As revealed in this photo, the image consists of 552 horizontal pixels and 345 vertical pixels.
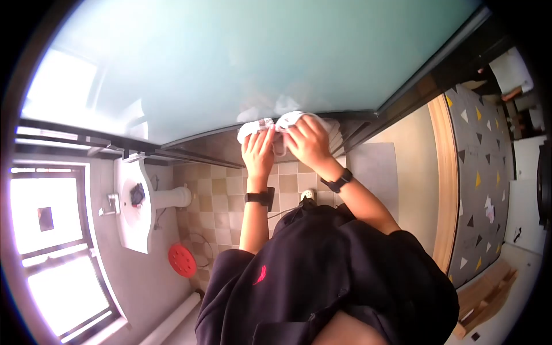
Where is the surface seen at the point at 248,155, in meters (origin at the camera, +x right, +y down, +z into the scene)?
(-0.081, -0.070, 0.416)

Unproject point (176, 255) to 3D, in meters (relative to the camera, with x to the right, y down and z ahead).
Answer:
(-0.882, 0.591, 1.208)

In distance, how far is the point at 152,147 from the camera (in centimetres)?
42.7

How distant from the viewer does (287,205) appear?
1.346 metres

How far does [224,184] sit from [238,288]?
130.2cm

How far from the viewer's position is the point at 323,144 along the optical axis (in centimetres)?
36.7

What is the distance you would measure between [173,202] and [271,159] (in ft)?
4.074

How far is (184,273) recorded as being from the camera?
1.215 metres

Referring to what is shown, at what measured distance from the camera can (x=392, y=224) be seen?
1.095ft

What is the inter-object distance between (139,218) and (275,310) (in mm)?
1172

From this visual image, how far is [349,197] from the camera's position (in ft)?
1.227

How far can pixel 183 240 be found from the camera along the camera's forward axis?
1486 millimetres

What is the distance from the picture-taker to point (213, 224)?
4.777 ft

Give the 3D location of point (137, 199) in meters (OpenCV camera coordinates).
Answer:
(-0.886, 0.086, 0.817)

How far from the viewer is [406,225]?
125.5 centimetres
